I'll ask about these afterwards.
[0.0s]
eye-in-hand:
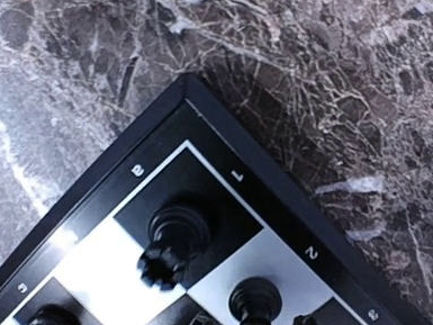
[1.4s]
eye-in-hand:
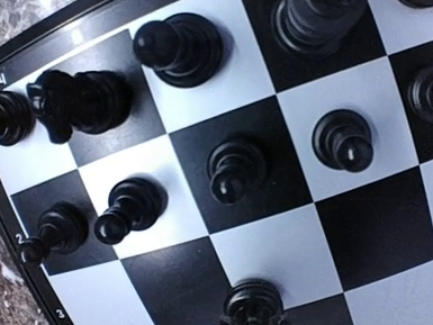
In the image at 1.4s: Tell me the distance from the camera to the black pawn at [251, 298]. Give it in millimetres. Around 107 millimeters
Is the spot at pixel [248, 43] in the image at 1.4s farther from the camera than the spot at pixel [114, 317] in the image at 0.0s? No
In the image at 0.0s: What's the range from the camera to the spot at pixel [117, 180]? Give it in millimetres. Around 109 millimeters
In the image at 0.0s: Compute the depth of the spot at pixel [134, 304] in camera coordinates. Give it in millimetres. Around 116 millimeters
